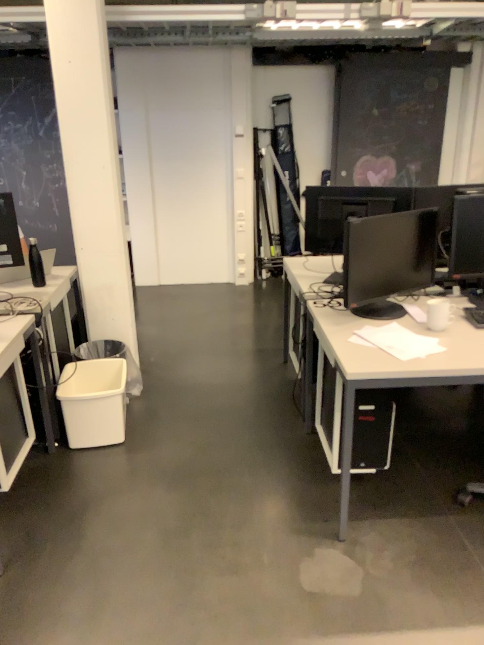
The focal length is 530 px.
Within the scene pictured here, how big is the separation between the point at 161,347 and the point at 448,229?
84.1 inches

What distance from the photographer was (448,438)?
270 centimetres

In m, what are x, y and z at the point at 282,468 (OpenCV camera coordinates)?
(0.19, 0.72, 2.51)

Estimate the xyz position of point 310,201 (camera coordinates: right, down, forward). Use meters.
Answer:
(0.38, -0.62, 2.91)

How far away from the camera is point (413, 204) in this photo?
2.63 metres

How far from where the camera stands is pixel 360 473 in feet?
7.82

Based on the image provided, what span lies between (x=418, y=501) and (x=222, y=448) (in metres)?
0.95

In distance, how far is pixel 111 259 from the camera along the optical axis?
3182 millimetres

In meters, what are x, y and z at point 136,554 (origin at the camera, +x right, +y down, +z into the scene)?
(-0.40, 0.91, 2.02)

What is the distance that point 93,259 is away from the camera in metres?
3.14

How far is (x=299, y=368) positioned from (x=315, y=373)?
431 mm

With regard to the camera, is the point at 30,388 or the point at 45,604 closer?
the point at 45,604

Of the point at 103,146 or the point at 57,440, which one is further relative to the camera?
the point at 103,146

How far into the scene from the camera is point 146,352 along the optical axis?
383cm

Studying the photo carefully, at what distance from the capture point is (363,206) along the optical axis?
8.55 feet

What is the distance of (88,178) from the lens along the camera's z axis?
299 cm

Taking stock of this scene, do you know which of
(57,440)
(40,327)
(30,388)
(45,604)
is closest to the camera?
(45,604)

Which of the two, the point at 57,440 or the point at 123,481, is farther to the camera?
the point at 57,440

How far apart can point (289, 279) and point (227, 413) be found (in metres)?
0.87

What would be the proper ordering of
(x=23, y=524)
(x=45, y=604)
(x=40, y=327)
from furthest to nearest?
(x=40, y=327)
(x=23, y=524)
(x=45, y=604)

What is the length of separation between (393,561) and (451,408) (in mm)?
1177

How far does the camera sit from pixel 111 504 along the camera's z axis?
2.29 m

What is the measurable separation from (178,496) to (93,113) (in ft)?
6.66
